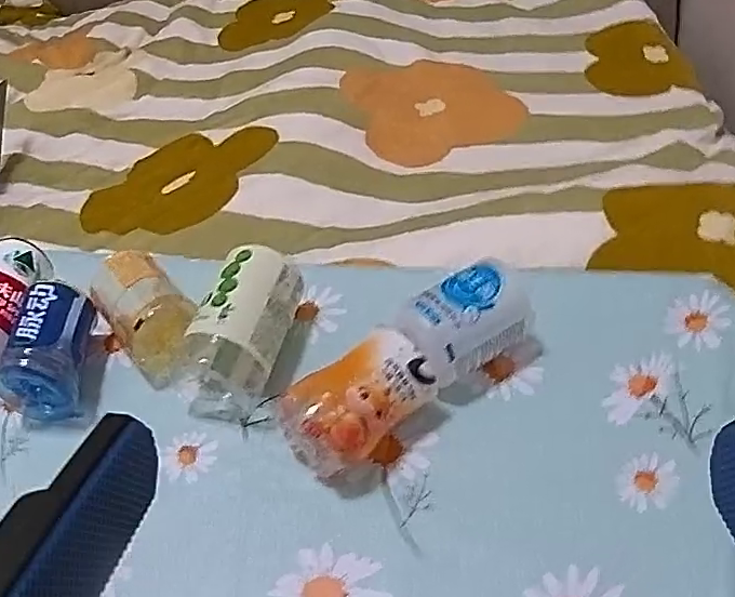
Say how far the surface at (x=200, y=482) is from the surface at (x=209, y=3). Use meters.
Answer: 1.285
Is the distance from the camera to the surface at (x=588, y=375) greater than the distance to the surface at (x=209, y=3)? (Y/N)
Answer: N
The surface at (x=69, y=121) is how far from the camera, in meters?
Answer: 1.098
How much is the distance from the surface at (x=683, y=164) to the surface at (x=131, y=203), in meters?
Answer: 0.771
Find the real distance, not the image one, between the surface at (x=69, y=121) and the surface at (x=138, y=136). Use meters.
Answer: 0.166
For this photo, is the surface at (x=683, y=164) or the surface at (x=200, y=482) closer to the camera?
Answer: surface at (x=200, y=482)
